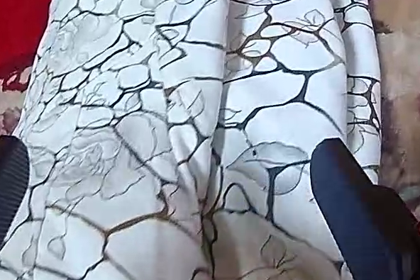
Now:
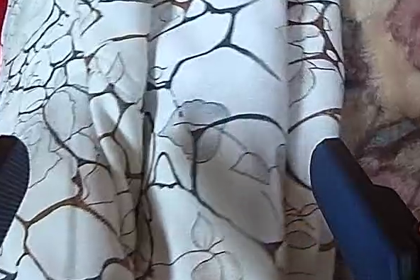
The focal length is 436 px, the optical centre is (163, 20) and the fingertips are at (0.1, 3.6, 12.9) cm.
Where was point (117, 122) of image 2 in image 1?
[192, 152]
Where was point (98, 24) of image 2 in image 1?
[181, 61]
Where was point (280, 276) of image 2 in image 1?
out of view
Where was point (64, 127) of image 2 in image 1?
[145, 149]
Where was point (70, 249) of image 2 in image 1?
[159, 257]
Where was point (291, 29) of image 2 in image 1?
[348, 97]
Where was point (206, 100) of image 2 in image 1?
[285, 143]
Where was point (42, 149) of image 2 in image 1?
[121, 166]
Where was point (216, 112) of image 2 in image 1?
[296, 154]
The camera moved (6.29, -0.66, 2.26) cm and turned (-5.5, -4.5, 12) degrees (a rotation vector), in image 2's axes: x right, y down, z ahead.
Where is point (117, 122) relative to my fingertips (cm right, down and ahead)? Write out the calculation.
Same point in image 1: (192, 152)
Lens distortion: small
With the camera's turn undone = (192, 152) rotated by (5.5, 4.5, -12) degrees = (248, 97)
Disparity in x = 248 − 117 = 131 px
Pixels from centre = 248 − 163 = 85 px
Depth = (focal length × move right − pixels from centre × move ahead) / disparity = (436 × 6.29 − 85 × 2.26) / 131 = (2742.44 − 192.1) / 131 = 2550.34 / 131 = 19.5 cm
Right of the camera = (x − centre x) × depth / focal length = (117 − 163) × 19.5 / 436 = -2.1 cm
Down from the camera = (y − centre y) × depth / focal length = (122 − 20) × 19.5 / 436 = 4.6 cm
Offset = (right, down, depth) − fingertips = (-2.1, 4.6, 19.5) − (0.1, 3.6, 12.9) = (-2.2, 1.0, 6.6) cm
If I closed now, would that point be between the fingertips? no
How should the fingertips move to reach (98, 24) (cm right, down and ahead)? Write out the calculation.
Same point in image 1: (181, 61)
Lens distortion: small
With the camera's turn undone = (181, 61) rotated by (5.5, 4.5, -12) degrees = (219, 11)
Disparity in x = 219 − 98 = 121 px
Pixels from centre = 219 − 163 = 56 px
Depth = (focal length × move right − pixels from centre × move ahead) / disparity = (436 × 6.29 − 56 × 2.26) / 121 = (2742.44 − 126.56) / 121 = 2615.88 / 121 = 21.6 cm
Right of the camera = (x − centre x) × depth / focal length = (98 − 163) × 21.6 / 436 = -3.2 cm
Down from the camera = (y − centre y) × depth / focal length = (24 − 20) × 21.6 / 436 = 0.2 cm
Offset = (right, down, depth) − fingertips = (-3.2, 0.2, 21.6) − (0.1, 3.6, 12.9) = (-3.3, -3.4, 8.7) cm
If I closed now, would that point be between the fingertips? no
